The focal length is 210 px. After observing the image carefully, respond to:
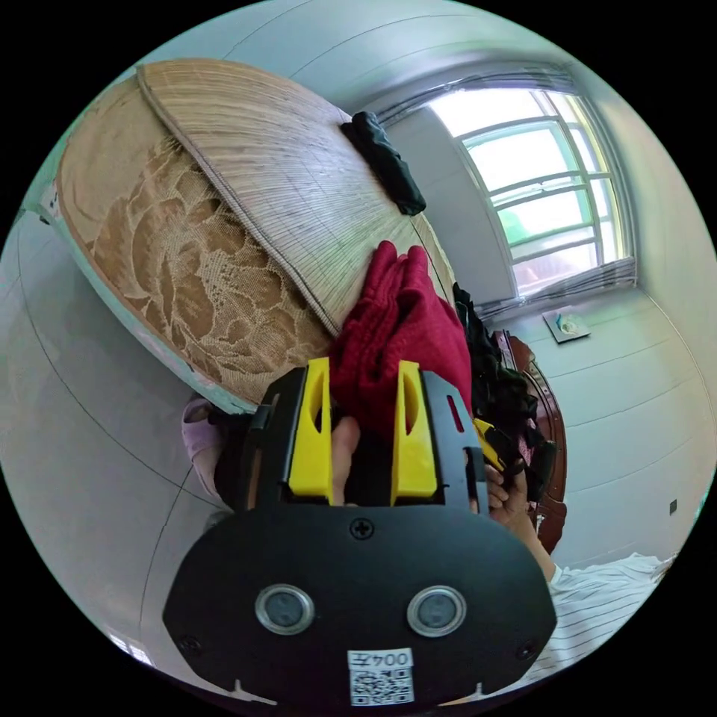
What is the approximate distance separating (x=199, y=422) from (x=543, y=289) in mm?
3978

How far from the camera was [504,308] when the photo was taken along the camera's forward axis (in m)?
2.779

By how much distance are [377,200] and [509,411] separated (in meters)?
1.216

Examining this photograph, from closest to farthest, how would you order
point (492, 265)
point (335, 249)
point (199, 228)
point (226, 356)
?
point (199, 228), point (226, 356), point (335, 249), point (492, 265)

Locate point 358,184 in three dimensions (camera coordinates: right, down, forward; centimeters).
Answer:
(-1.3, -49.5, 46.0)

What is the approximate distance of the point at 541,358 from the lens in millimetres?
2183

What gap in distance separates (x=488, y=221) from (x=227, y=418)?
125.78 inches

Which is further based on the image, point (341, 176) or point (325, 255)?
point (341, 176)

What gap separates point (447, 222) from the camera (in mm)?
2211

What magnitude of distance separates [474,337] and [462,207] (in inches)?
79.03

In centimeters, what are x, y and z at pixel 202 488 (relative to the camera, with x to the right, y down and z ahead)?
(-53.8, 42.0, 50.9)

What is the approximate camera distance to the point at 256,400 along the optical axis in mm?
288

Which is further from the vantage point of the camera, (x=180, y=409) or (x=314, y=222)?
(x=180, y=409)

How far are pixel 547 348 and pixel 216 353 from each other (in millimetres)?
3341

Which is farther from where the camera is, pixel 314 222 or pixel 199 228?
pixel 314 222

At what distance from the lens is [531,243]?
2162mm

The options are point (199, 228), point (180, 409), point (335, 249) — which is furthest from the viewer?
point (180, 409)

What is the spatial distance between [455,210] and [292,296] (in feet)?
9.493

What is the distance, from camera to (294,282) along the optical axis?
0.200 metres

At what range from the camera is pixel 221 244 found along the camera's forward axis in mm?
160

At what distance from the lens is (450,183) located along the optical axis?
1845 millimetres

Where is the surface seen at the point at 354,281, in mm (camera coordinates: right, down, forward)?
(-13, -126, 311)

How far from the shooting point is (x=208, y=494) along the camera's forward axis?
20.35 inches
